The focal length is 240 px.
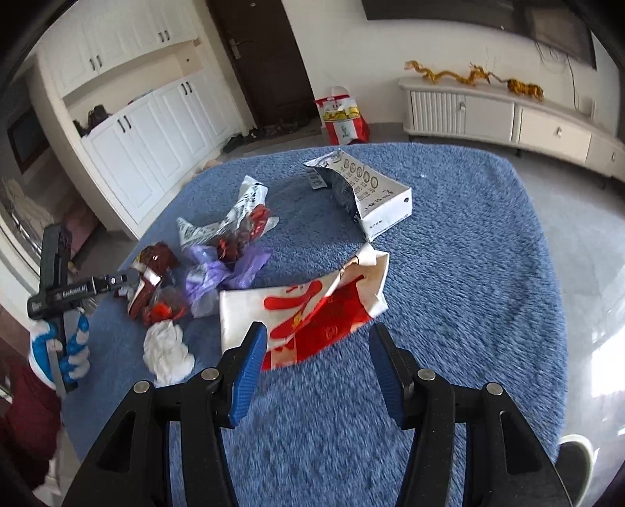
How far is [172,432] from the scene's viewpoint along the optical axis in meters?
0.138

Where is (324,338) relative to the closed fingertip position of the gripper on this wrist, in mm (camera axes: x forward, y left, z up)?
(25, -3, -12)

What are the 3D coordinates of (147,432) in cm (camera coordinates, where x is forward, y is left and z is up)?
(4.3, 4.9, -4.8)

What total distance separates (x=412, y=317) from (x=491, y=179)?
0.204m

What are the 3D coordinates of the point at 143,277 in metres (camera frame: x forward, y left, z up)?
(0.224, 0.201, -0.014)

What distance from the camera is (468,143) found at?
108.1cm

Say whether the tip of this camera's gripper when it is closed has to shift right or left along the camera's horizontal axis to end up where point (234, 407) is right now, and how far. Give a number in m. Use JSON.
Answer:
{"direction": "left", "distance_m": 0.028}

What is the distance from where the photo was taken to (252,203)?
237 mm

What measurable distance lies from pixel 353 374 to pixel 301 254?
4.75 inches

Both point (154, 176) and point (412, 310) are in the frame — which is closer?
point (412, 310)

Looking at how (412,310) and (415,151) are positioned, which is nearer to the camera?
(412,310)

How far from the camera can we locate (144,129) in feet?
4.150

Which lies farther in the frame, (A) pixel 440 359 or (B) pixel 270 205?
(B) pixel 270 205

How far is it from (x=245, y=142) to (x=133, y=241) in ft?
4.461

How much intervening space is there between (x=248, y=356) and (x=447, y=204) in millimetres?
224

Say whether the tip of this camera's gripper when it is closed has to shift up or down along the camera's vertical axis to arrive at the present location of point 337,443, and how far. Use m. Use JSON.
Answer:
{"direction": "down", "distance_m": 0.072}

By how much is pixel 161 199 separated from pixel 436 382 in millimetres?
2070

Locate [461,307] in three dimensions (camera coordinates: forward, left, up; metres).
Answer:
(0.149, -0.103, -0.030)

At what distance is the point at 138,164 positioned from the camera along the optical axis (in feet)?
4.287

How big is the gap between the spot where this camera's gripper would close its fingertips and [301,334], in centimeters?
3.8

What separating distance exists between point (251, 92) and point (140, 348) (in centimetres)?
261.7

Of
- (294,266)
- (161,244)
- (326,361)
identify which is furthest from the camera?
(161,244)

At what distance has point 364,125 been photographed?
1.291 m

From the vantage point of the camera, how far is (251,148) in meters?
1.891

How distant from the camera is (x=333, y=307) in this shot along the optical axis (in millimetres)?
159

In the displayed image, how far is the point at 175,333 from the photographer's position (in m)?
0.171

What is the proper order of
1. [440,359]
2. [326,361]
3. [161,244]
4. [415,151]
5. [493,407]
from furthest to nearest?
1. [415,151]
2. [161,244]
3. [326,361]
4. [440,359]
5. [493,407]
